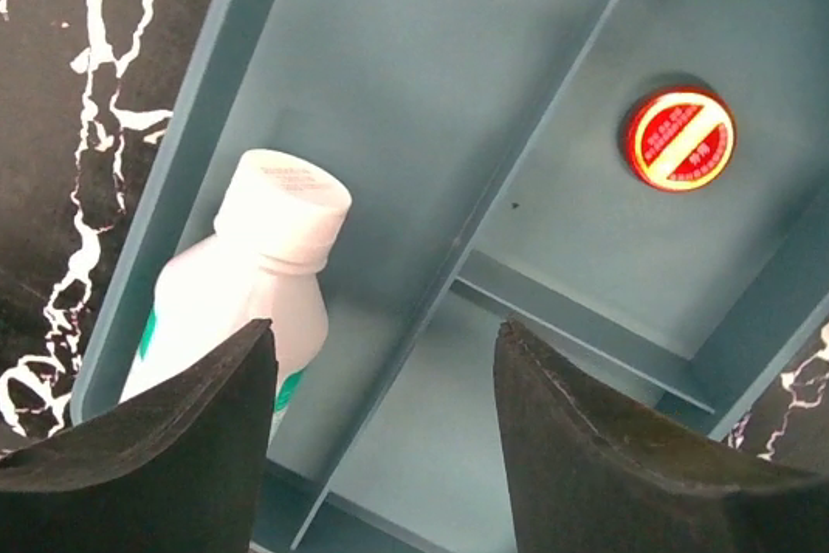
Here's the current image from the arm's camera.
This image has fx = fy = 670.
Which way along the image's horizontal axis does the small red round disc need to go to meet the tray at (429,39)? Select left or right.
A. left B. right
A.
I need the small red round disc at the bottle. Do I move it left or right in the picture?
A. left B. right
A.
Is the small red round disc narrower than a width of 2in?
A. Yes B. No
A.
